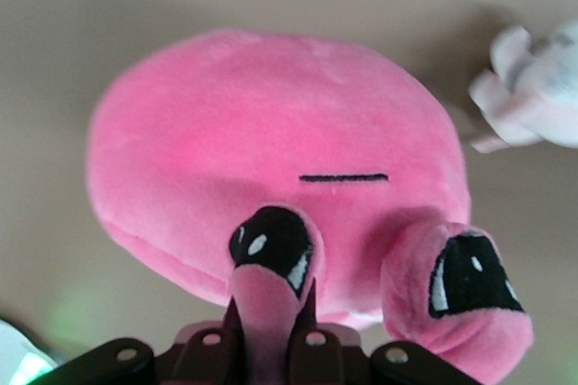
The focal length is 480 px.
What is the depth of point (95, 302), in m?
0.643
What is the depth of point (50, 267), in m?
0.619
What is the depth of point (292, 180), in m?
0.181
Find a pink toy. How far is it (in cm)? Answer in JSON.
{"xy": [264, 163], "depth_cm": 18.3}
